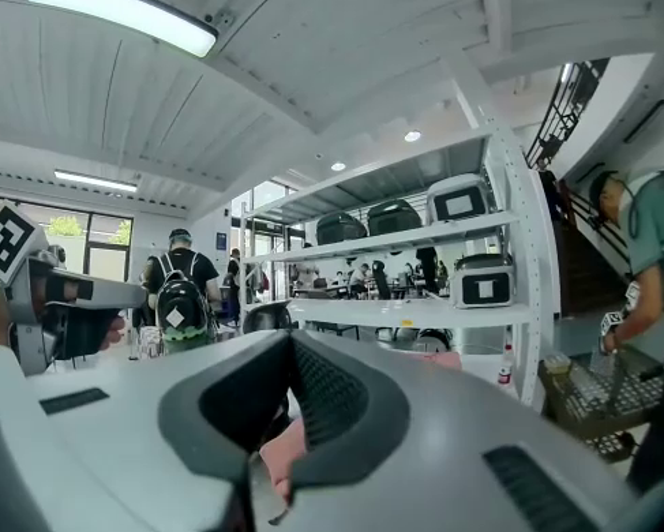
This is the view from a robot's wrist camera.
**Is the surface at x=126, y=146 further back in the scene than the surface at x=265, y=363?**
Yes

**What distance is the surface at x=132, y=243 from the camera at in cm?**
313 centimeters

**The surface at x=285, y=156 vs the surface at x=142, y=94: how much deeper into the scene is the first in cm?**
124 centimeters

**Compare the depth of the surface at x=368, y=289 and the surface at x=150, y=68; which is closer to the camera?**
The surface at x=150, y=68

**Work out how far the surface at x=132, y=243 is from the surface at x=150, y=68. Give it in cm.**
385 centimeters

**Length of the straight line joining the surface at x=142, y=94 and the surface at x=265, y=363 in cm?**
241 centimeters

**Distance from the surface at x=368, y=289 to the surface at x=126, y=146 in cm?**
563 centimeters

